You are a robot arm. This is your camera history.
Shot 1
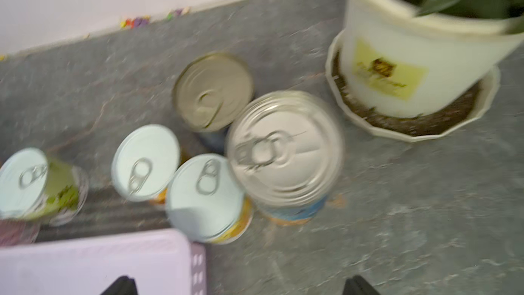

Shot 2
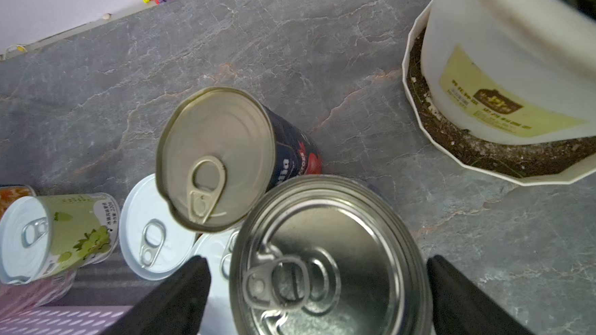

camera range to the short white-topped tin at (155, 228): 17.9 cm
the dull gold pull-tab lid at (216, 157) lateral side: Left
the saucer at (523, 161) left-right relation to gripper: Right
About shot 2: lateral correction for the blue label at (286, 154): Left by 1.6 cm
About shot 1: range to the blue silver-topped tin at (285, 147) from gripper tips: 11.1 cm
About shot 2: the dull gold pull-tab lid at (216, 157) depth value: 12.3 cm
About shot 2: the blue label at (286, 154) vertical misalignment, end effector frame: Up by 2.4 cm
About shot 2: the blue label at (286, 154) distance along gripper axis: 4.9 cm
